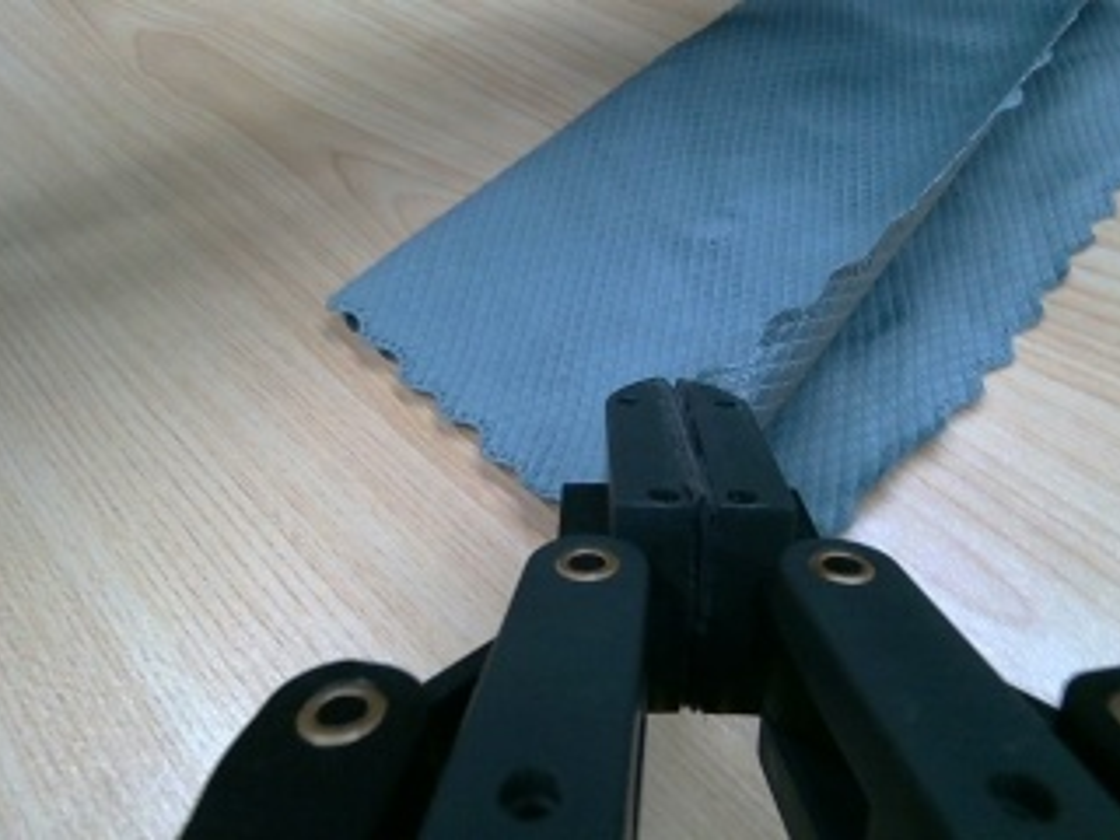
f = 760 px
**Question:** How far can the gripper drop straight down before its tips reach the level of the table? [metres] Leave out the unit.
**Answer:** 0.03

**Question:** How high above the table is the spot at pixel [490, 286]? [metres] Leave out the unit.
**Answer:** 0.00

